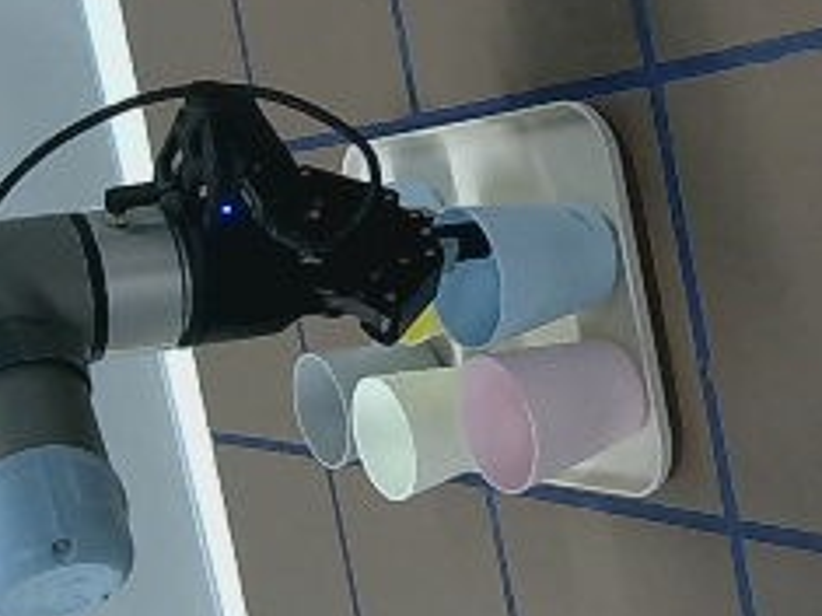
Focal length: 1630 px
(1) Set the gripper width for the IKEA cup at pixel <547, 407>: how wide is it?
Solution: 6.8 cm
